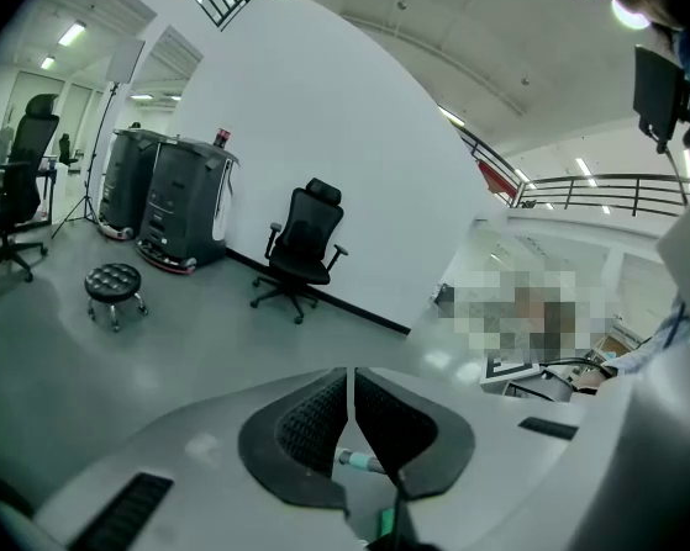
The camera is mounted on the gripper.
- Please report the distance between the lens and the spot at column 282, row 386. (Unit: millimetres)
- About 80 millimetres.
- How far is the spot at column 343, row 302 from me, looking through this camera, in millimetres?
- About 2081 millimetres.
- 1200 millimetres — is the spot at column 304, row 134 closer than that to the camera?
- Nope.
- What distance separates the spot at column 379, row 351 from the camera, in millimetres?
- About 1656 millimetres.
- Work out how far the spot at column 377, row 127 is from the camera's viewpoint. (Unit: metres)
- About 1.530 metres.
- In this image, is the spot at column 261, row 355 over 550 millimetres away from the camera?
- Yep.
